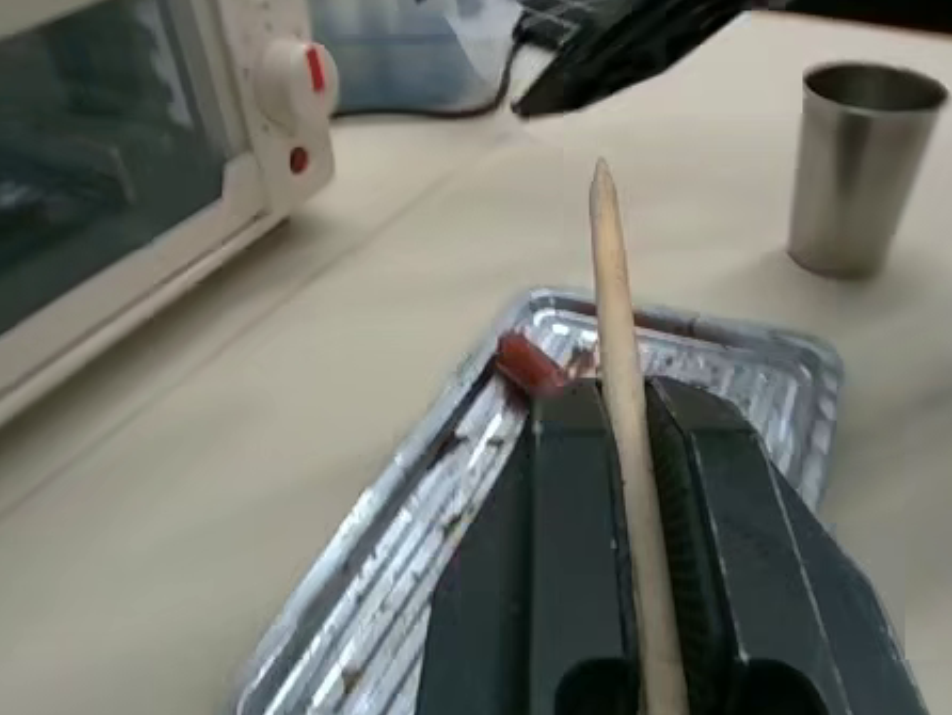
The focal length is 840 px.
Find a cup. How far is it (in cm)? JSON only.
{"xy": [869, 116], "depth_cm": 34.3}
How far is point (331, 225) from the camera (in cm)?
44.4
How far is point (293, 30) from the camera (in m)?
0.37
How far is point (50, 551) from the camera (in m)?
0.28
